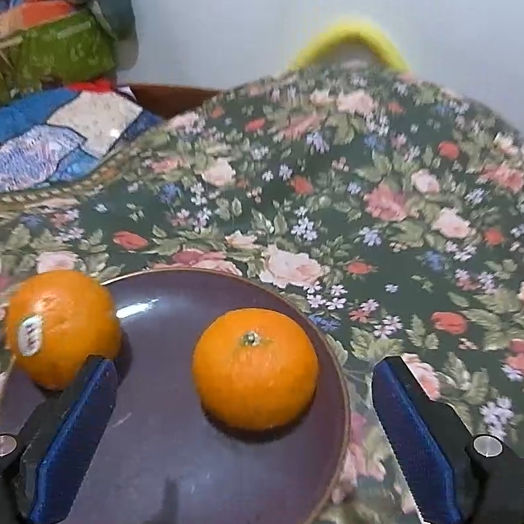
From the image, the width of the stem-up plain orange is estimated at 2.5 in.
